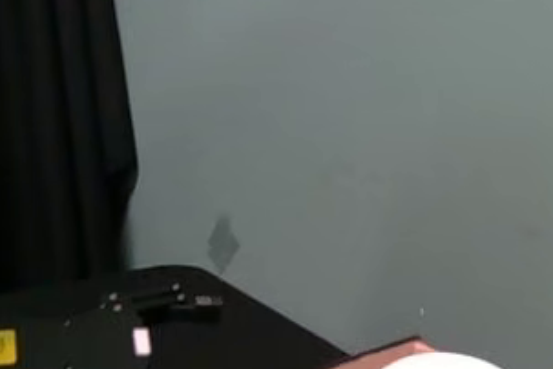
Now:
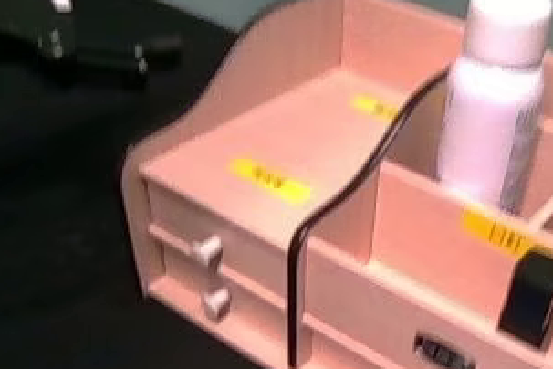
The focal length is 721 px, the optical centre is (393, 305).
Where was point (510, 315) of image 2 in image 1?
out of view
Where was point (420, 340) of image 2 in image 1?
out of view
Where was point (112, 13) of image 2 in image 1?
[230, 323]
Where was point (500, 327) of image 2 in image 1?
out of view
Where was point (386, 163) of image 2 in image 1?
out of view
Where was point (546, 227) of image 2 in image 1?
out of view
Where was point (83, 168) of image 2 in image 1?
out of view
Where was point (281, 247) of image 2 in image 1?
out of view
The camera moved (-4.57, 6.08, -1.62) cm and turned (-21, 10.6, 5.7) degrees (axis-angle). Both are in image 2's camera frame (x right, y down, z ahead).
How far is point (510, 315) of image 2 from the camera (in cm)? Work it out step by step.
In image 1: out of view, so can't triangulate
Depth ≈ 28.9 cm
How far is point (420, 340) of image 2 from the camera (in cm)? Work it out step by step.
In image 1: out of view, so can't triangulate
Depth ≈ 31.4 cm
